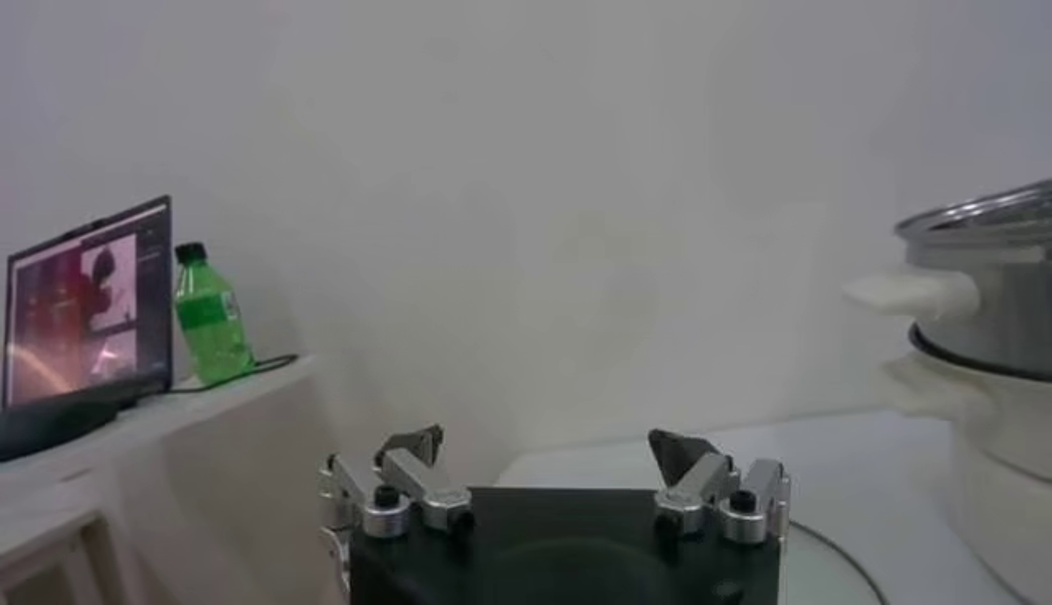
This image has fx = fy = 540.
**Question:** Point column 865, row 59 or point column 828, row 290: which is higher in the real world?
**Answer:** point column 865, row 59

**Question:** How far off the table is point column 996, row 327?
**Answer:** approximately 17.2 cm

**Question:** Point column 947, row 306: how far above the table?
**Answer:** approximately 18.5 cm

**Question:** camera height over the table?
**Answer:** approximately 27.0 cm

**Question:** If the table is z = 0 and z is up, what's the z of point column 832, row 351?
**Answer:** approximately 7.0 cm

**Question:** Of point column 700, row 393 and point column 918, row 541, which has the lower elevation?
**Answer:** point column 918, row 541

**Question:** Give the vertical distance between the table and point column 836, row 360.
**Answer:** approximately 6.0 cm

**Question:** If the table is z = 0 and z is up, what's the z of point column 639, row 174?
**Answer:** approximately 31.6 cm

